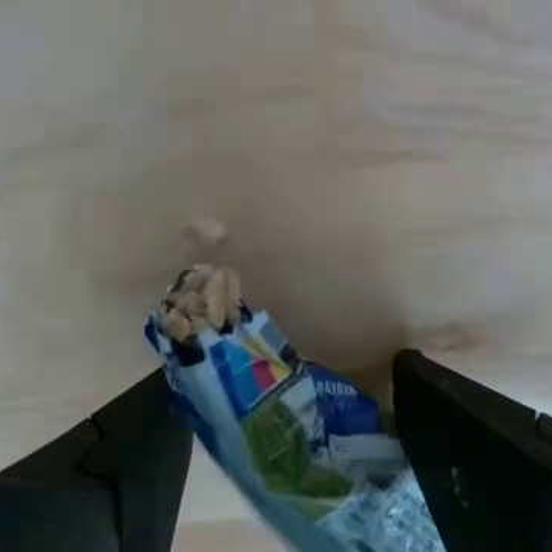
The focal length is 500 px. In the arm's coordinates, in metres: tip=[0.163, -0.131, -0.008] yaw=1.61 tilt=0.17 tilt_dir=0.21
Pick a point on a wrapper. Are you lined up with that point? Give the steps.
Wrapper: pixel (210, 368)
Going straight down, the gripper lands at: (290, 368)
Offset right in the image ≈ -0.016 m
Offset up in the image ≈ 0.019 m
Image right, in the arm's axes = (cos(yaw), sin(yaw)) = (cos(1.61), sin(1.61)) = (-0.039, 0.999)
Image up, in the arm's axes = (-sin(yaw), cos(yaw)) = (-0.999, -0.039)
Move = offset right * image right + offset up * image up = -0.016 * (-0.039, 0.999) + 0.019 * (-0.999, -0.039) = (-0.018, -0.017) m
New position = tip + move = (0.163, -0.131) + (-0.018, -0.017) = (0.145, -0.148) m
Length of the move = sqrt((-0.018)^2 + (-0.017)^2) = 0.025 m
Lined up (within 0.02 m)? 0.025 >= 0.02, so no
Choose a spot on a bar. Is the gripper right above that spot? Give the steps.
Bar: pixel (272, 417)
Going straight down, the gripper lands at: (290, 368)
Offset right in the image ≈ -0.006 m
Offset up in the image ≈ 0.009 m (measured parallel to the ground, though from here the point appears below the landing spot)
Image right, in the arm's axes = (cos(yaw), sin(yaw)) = (cos(1.61), sin(1.61)) = (-0.039, 0.999)
Image up, in the arm's axes = (-sin(yaw), cos(yaw)) = (-0.999, -0.039)
Move = offset right * image right + offset up * image up = -0.006 * (-0.039, 0.999) + 0.009 * (-0.999, -0.039) = (-0.009, -0.006) m
New position = tip + move = (0.163, -0.131) + (-0.009, -0.006) = (0.154, -0.137) m
Length of the move = sqrt((-0.009)^2 + (-0.006)^2) = 0.011 m
Lined up (within 0.02 m)? 0.011 < 0.02, so yes
